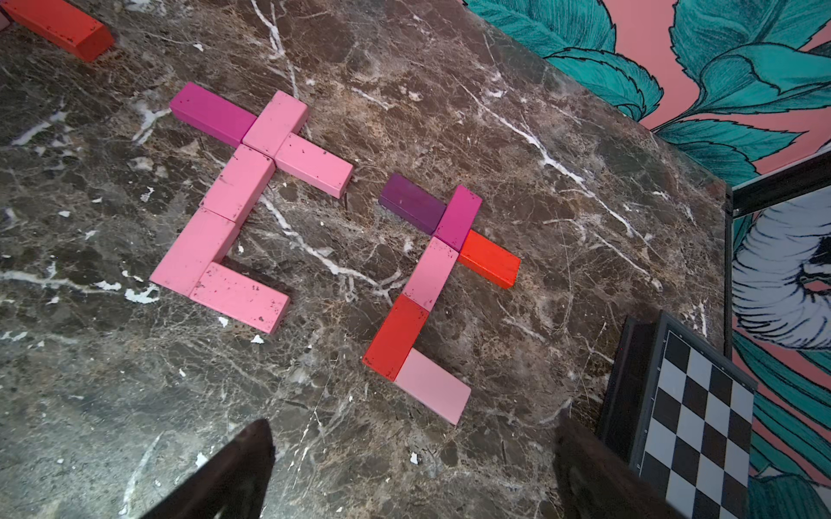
The red foot block at (70, 24) within 20 centimetres of the fingers' ends?
a: No
b: Yes
-> a
Figure out whether the magenta block at (200, 109) lies left or right of the hand.
a: right
b: left
-> b
I want to know the distance between the gripper fingertips and the pale pink block at (422, 379).
a: 14.5 centimetres
b: 21.6 centimetres
-> a
does the gripper need to shift left to line up with the red arm block at (391, 347)
a: No
b: Yes
-> b
Tell me the distance from the viewpoint to the red arm block at (391, 347).
a: 23.6 centimetres
b: 13.2 centimetres
c: 42.2 centimetres
-> a
How far does the magenta block at (200, 109) lie from the point of view of this shot?
a: 13.2 centimetres
b: 24.4 centimetres
-> b
